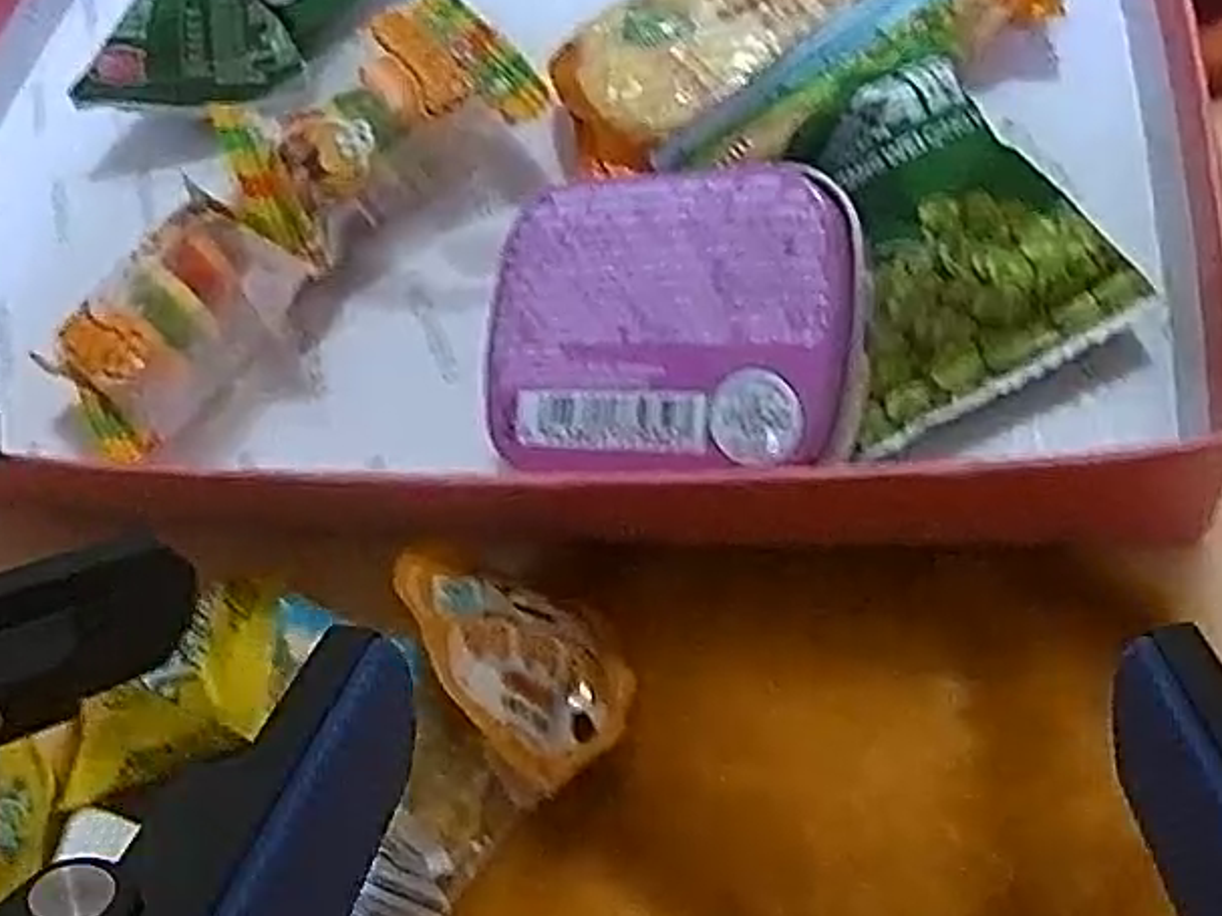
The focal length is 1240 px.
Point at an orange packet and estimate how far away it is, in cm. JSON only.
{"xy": [528, 671], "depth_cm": 15.2}
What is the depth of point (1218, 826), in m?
0.09
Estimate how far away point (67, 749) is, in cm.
16.3
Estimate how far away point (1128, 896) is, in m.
0.15
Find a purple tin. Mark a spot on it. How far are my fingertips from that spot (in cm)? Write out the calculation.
Where the fingertips would meet: pixel (782, 662), depth ≈ 12.9 cm
Purple tin: pixel (669, 319), depth ≈ 17.3 cm
Forward = object depth − fingertip depth = 17.3 − 12.9 = 4.4 cm
Right of the fingertips ≈ -1.5 cm
Down from the fingertips ≈ -3.7 cm
Straight-line distance = √(forward² + right² + down²) = √(4.4² + (-1.5)² + (-3.7)²) = 5.9 cm
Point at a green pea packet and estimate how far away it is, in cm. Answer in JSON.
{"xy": [991, 278], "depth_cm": 18.0}
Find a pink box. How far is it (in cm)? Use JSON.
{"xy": [1190, 178], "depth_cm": 18.5}
